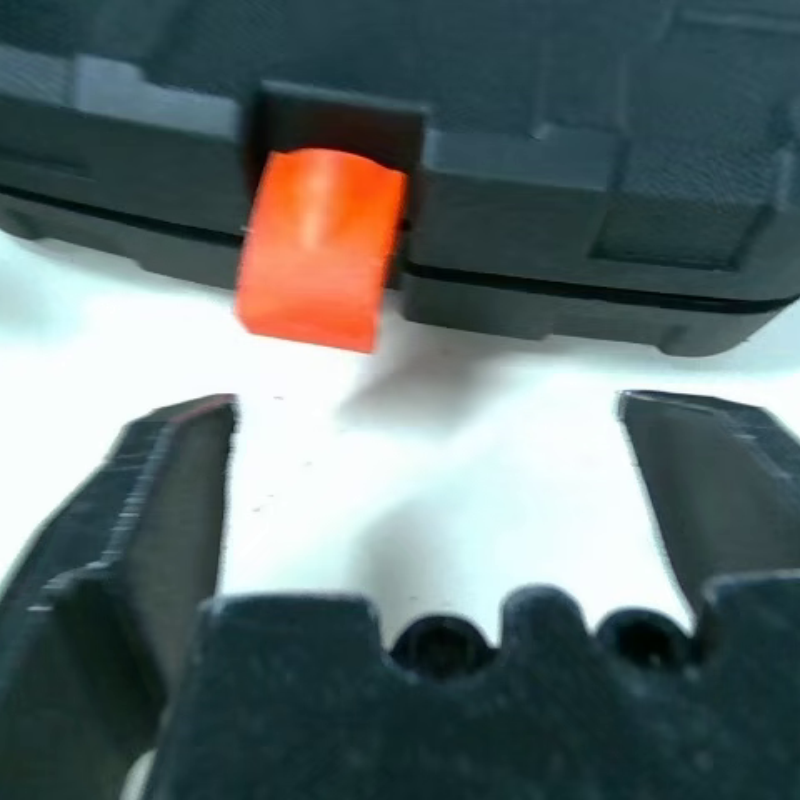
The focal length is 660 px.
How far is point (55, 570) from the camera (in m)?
0.063
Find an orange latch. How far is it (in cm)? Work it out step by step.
Location: (320, 240)
Opposite edges: (299, 340), (339, 153)
Size in pixels = √((339 − 299)² + (340 − 153)²) = 191 px
Physical size ≈ 4.0 cm
Depth = focal length × physical size ÷ size in pixels = 660 × 4.0 ÷ 191 = 13.8 cm
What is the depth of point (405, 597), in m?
0.146
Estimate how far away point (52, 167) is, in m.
0.153
